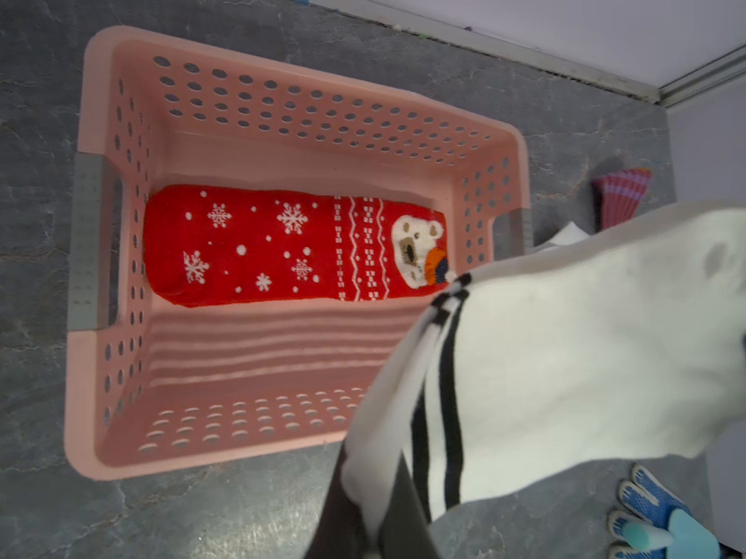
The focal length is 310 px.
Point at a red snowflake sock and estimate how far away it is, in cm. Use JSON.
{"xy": [234, 245], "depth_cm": 23.4}
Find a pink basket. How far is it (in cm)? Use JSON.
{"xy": [194, 113], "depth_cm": 22.3}
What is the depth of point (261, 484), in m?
0.246
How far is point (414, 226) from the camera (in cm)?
28.5
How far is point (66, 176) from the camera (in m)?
0.215
